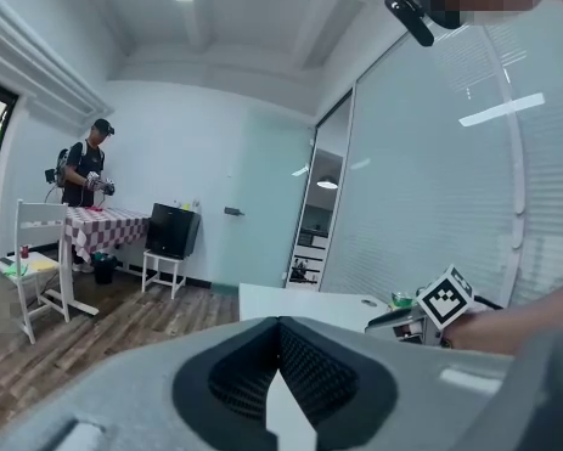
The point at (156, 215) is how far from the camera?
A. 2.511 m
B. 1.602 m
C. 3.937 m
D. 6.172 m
B.
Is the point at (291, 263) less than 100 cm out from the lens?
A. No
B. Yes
A.
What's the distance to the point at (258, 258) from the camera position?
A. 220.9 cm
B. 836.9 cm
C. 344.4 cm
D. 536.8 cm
A.
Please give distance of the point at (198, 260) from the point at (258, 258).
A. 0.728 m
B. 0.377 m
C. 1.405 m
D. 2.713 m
A.
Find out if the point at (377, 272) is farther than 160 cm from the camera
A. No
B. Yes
A.
